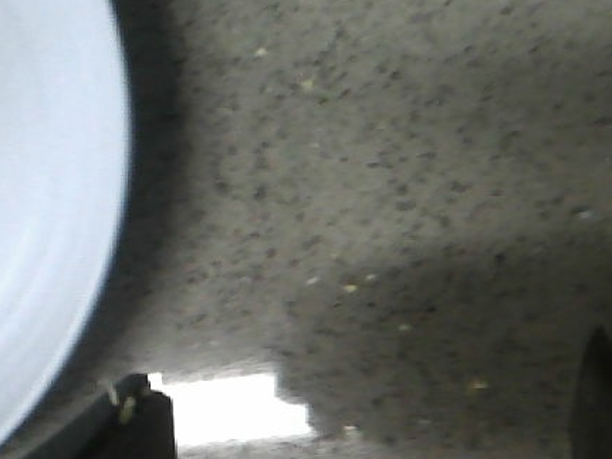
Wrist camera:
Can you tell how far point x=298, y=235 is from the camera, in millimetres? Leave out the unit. 201
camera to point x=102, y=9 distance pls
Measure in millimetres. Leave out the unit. 186
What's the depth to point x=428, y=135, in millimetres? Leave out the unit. 197
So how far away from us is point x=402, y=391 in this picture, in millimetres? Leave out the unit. 193
